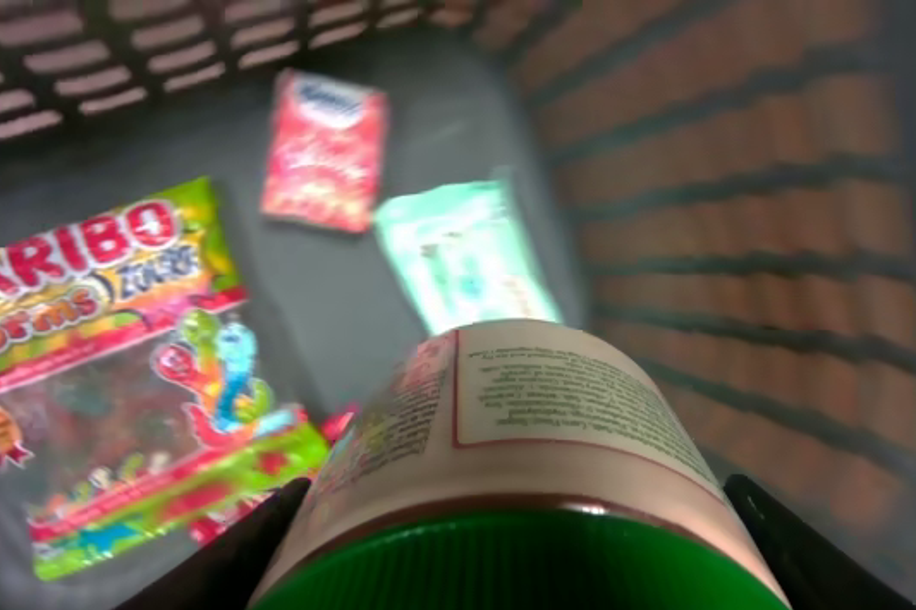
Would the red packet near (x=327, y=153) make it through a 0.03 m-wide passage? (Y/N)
N
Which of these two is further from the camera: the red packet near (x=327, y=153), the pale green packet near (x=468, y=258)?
the pale green packet
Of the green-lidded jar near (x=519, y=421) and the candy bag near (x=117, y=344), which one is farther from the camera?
the candy bag
